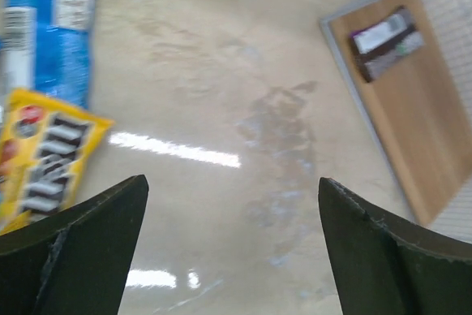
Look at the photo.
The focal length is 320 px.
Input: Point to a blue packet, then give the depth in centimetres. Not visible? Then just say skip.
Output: (53, 27), 22.7 cm
